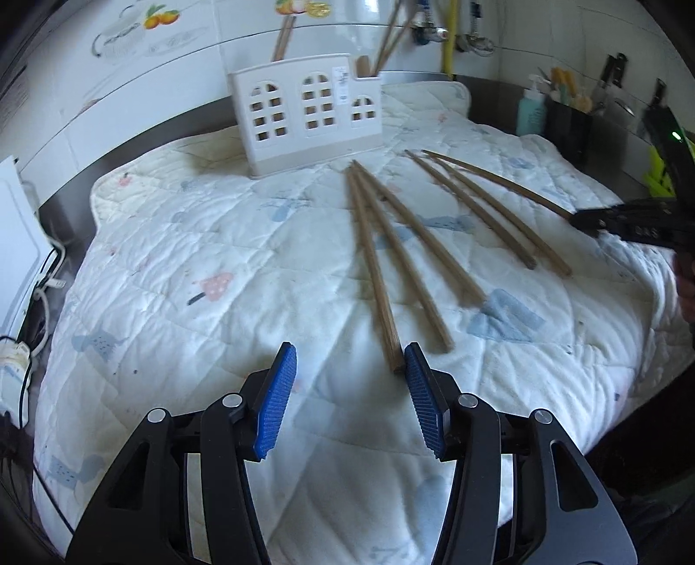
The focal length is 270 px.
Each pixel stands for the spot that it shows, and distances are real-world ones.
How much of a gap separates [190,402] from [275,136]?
29.1 cm

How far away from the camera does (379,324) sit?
0.141m

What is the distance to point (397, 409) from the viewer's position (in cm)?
10.7

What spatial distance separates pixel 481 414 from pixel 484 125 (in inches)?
23.81

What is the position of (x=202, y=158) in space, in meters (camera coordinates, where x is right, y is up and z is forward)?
(-0.244, 0.203, 0.361)

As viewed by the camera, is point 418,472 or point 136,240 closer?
point 418,472

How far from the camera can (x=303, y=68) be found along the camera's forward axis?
232 mm

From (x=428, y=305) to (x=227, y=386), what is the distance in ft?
0.379

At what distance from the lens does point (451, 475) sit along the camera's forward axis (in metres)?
0.082

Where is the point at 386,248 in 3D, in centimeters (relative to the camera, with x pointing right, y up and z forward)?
(2.5, 2.3, 18.3)

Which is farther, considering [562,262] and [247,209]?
[247,209]

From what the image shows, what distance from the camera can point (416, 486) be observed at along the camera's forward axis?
0.267ft

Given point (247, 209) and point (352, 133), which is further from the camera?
point (352, 133)

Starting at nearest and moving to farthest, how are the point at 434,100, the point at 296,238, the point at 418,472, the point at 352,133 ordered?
the point at 418,472, the point at 296,238, the point at 352,133, the point at 434,100

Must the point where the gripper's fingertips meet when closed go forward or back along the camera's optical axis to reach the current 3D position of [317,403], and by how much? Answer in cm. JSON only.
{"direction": "back", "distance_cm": 1.9}

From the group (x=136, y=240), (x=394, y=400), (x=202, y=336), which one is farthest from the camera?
(x=136, y=240)

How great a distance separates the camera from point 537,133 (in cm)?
41.0

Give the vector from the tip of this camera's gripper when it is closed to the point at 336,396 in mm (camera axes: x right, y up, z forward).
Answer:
(-6, -18, -17)

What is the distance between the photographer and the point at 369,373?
12.1 cm

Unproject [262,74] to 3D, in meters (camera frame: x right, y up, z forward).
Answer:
(-0.098, 0.230, 0.220)

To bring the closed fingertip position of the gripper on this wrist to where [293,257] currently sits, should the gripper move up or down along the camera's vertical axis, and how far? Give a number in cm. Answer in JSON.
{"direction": "up", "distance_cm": 5.1}

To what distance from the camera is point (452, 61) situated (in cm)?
42.0

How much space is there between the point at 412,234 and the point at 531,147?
14.28 inches

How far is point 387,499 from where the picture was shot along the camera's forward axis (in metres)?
0.079

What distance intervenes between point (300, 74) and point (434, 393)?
0.325 metres

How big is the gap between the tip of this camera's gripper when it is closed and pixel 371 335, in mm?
14

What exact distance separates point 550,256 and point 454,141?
0.943 ft
